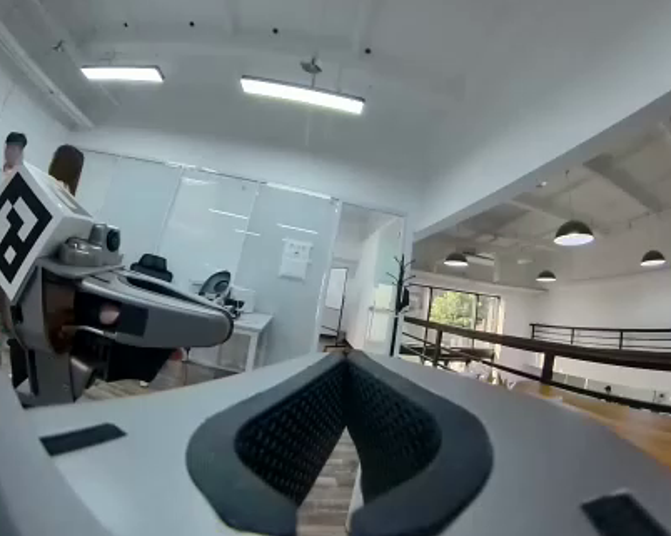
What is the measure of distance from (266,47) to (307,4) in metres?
0.761

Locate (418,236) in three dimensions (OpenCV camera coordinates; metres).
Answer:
(1.182, -0.441, 3.488)

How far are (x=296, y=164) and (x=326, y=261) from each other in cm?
141.8

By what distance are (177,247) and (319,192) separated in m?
2.054

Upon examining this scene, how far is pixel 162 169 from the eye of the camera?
3.141 metres

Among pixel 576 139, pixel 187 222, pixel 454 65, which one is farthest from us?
pixel 187 222

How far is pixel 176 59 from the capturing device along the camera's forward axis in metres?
2.484

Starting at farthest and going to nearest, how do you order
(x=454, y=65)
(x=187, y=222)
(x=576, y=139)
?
(x=187, y=222)
(x=454, y=65)
(x=576, y=139)

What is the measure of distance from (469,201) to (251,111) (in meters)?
3.273

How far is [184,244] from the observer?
3.115 meters

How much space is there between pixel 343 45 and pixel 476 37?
1.481 metres

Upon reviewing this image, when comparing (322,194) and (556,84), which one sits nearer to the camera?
(556,84)

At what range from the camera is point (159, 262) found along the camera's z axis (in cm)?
295.2

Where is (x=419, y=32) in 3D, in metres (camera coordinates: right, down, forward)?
(0.857, -2.422, 1.882)

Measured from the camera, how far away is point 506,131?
1724mm

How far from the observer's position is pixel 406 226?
3.449m

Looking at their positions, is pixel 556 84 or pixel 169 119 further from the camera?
pixel 169 119

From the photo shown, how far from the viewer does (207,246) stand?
314.0 cm

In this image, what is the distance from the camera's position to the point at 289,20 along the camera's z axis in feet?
6.490

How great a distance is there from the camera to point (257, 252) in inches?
126.08

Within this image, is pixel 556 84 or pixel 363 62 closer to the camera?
pixel 556 84

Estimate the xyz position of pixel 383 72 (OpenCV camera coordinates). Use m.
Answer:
(0.557, -2.349, 2.493)

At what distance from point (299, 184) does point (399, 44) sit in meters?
2.143
